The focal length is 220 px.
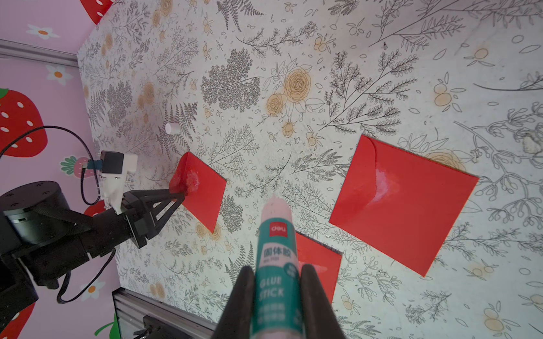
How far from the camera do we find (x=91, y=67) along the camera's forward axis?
64.2 cm

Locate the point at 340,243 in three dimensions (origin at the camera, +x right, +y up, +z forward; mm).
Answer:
(90, -88, 285)

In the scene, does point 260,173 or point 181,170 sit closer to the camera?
point 260,173

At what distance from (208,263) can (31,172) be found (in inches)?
24.23

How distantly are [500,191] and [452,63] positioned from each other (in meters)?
0.116

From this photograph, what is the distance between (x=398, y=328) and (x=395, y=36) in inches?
12.01

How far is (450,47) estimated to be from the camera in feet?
0.630

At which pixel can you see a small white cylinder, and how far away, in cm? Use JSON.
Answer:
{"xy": [172, 128], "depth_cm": 42.7}

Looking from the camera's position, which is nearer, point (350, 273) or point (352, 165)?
point (352, 165)

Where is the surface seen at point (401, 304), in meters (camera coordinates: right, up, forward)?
(0.149, -0.144, 0.255)

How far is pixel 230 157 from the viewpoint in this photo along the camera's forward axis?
0.374 meters

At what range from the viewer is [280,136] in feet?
1.020

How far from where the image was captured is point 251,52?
1.040 ft

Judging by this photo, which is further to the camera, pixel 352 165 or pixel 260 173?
pixel 260 173

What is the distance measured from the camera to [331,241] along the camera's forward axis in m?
0.292

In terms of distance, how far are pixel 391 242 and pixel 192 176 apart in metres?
0.355

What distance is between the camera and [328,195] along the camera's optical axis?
28.4 cm

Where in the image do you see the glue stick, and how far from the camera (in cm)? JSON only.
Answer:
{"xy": [274, 234], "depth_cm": 9.8}

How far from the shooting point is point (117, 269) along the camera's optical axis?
785 mm
